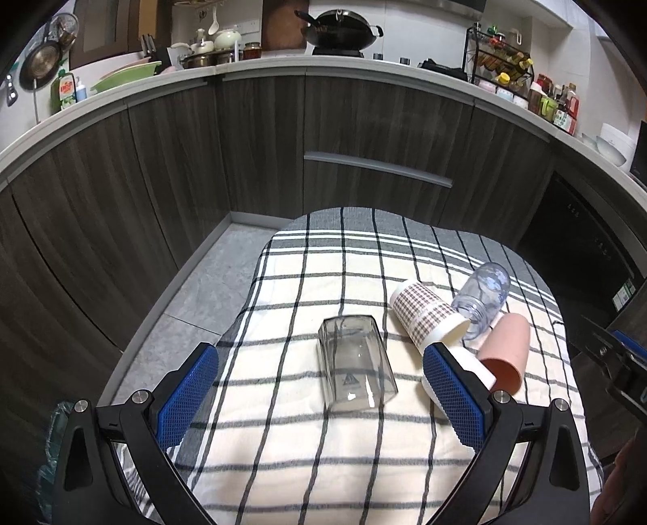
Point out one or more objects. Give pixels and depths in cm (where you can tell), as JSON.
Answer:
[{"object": "smoky clear square cup", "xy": [354, 363]}, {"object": "white cup", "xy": [481, 371]}, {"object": "checked cloth", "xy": [283, 464], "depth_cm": 18.9}]

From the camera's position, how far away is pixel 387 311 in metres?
0.329

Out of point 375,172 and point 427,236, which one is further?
point 375,172

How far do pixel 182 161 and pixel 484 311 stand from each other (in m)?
0.966

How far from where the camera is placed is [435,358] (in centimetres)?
9.6

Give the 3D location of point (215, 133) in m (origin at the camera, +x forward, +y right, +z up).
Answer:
(0.851, -0.444, 0.591)

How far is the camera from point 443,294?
35.6 cm

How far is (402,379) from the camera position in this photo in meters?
0.262

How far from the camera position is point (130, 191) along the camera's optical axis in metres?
0.544

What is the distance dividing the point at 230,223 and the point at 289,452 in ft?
3.927

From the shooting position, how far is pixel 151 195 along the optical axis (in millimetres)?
635

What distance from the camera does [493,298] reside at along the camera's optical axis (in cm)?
27.3

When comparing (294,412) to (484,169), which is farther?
(484,169)

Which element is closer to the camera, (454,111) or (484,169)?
(454,111)

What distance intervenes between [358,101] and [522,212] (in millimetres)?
798

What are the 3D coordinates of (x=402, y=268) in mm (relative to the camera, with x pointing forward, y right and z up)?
(390, 132, 9)

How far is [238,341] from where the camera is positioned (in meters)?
0.285

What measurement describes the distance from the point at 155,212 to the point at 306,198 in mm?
621
